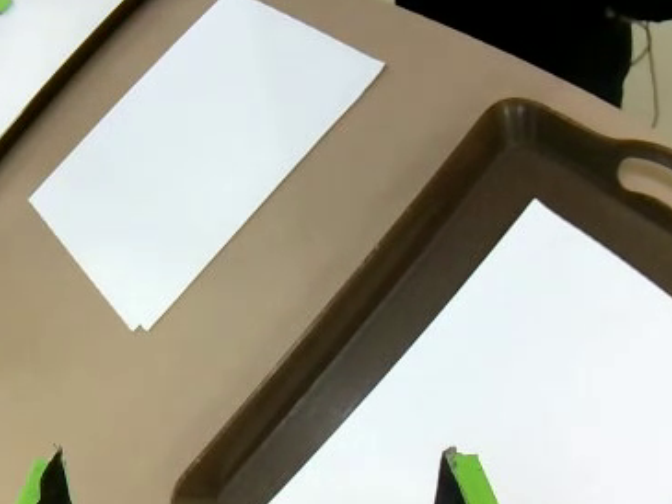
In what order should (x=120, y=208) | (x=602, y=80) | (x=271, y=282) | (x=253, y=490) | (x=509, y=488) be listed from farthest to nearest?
(x=602, y=80), (x=120, y=208), (x=271, y=282), (x=253, y=490), (x=509, y=488)

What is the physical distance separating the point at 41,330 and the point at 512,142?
0.422 m

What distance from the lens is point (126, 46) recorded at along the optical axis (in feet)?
2.166

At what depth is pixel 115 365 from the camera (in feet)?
1.657

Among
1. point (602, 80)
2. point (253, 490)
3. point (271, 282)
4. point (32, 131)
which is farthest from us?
point (602, 80)

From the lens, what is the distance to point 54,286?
0.558 meters

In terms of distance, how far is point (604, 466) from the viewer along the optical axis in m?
0.370

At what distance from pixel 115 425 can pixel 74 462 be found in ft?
0.155

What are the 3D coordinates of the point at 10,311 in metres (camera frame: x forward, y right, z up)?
(0.563, -0.300, -0.055)

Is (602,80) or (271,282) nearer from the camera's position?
(271,282)

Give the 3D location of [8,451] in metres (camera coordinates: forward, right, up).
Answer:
(0.501, -0.276, -0.171)

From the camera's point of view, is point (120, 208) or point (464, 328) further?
point (120, 208)

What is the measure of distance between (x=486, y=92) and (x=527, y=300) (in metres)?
0.176

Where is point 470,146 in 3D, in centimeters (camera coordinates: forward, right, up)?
(46.4, 9.6, 7.5)

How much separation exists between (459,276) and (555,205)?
85 mm

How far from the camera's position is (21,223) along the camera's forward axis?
1.980ft

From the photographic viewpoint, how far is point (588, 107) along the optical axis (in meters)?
0.471

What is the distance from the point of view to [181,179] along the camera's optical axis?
1.840 ft

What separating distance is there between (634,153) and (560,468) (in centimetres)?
21.3

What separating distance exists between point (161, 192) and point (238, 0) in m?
0.223

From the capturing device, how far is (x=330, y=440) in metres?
0.427

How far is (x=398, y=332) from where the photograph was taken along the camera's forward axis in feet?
1.462

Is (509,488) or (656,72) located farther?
(656,72)
